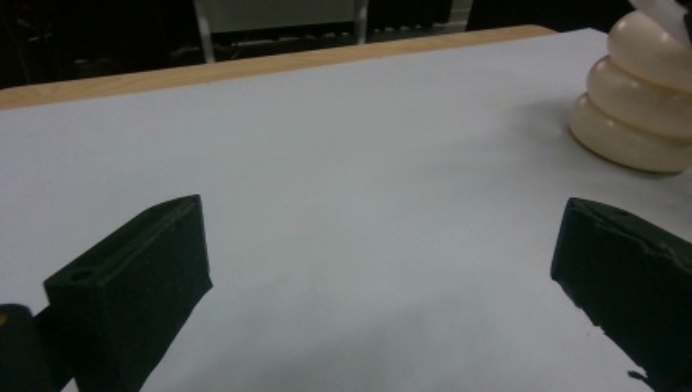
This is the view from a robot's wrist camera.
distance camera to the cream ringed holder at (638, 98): 252 millimetres.
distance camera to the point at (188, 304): 79 millimetres.
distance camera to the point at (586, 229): 78 millimetres.
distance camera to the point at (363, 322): 171 millimetres.
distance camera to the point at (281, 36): 2043 millimetres.
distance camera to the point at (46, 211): 212 millimetres.
